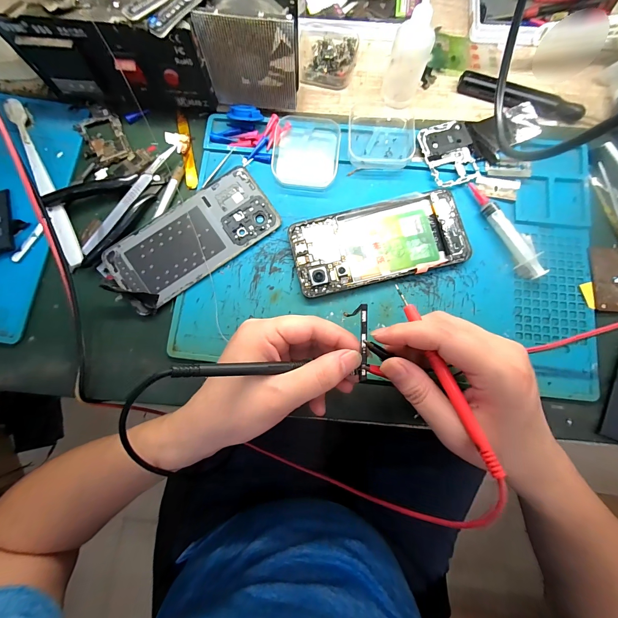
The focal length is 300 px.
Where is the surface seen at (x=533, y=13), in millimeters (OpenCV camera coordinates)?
(240, -315, 319)

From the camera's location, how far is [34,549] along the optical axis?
23.1cm

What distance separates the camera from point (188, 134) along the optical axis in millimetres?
306

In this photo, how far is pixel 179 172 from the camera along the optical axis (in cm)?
29.3

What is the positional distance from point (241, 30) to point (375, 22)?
18.3cm

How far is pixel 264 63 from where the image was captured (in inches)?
10.21

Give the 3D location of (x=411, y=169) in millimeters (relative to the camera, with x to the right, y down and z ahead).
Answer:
(99, -135, 290)

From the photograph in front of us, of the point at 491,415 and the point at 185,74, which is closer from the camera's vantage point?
the point at 491,415

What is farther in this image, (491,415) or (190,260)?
(190,260)

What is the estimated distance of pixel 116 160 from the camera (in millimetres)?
299

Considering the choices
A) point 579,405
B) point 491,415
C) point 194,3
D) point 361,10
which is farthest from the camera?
point 361,10

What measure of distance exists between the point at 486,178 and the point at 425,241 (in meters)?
0.089

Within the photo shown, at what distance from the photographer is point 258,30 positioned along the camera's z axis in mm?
232

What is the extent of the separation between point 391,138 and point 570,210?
0.184 meters

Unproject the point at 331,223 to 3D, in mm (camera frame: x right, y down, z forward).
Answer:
(21, -81, 281)

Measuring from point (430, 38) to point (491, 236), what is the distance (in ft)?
0.586

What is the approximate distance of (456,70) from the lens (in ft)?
1.042

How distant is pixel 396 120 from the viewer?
30.0 centimetres

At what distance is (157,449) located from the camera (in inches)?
7.67

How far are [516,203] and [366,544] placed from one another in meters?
0.410

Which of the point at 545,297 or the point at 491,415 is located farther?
the point at 545,297

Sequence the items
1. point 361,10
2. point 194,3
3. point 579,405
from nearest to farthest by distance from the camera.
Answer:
1. point 194,3
2. point 579,405
3. point 361,10

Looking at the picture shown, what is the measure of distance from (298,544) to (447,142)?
1.478ft
